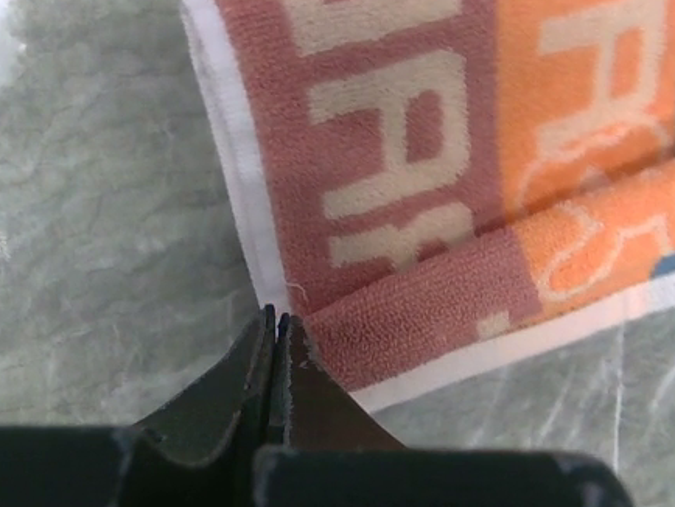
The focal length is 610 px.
The estimated depth of the spot at (501,128) from the camera is 16.2 cm.
The estimated depth of the spot at (570,209) from the camera is 17.3 cm.
The estimated depth of the spot at (212,100) from the camera is 13.7 cm.
The estimated depth of the spot at (352,128) from the camera is 14.7 cm.
The estimated depth of the spot at (322,257) from the camera is 15.9 cm.
